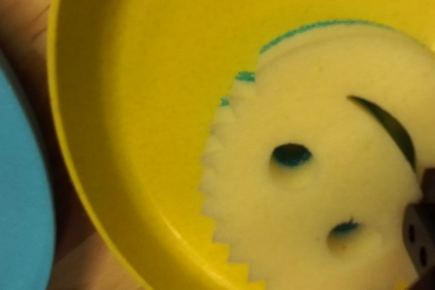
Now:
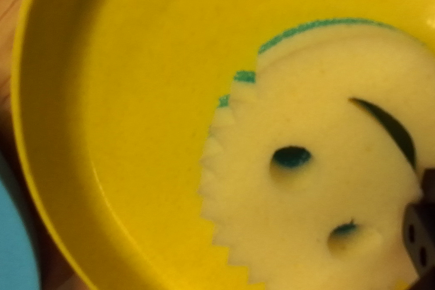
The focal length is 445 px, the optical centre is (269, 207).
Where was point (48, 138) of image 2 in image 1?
[81, 78]
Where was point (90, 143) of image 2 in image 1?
[121, 90]
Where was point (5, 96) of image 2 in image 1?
[37, 35]
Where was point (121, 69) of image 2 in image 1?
[162, 10]
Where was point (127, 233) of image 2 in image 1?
[150, 194]
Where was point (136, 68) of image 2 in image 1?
[178, 10]
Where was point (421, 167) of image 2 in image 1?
moved
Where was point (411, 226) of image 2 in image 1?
on the gripper
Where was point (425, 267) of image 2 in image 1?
on the gripper
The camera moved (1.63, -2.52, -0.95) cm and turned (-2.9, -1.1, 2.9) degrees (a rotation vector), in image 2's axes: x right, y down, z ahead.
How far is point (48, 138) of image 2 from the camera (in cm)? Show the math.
Same point in image 1: (81, 78)
Lens distortion: small
Without the rotation = (81, 78) rotated by (2.9, 1.1, -2.9) degrees = (81, 64)
Shift in y = 64 − 138 = -74 px
Pixels from centre = 64 − 207 = -143 px
Depth = (focal length × move down − pixels from centre × move ahead) ÷ shift = (445 × (-2.52) − (-143) × (-0.95)) ÷ (-74) = (-1121.4 − 135.85) ÷ (-74) = -1257.25 ÷ (-74) = 17.0 cm
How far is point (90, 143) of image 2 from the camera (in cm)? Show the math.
Same point in image 1: (121, 90)
Lens distortion: small
Without the rotation = (121, 90) rotated by (2.9, 1.1, -2.9) degrees = (122, 74)
Shift in y = 74 − 143 = -69 px
Pixels from centre = 74 − 207 = -133 px
Depth = (focal length × move down − pixels from centre × move ahead) ÷ shift = (445 × (-2.52) − (-133) × (-0.95)) ÷ (-69) = (-1121.4 − 126.35) ÷ (-69) = -1247.75 ÷ (-69) = 18.1 cm
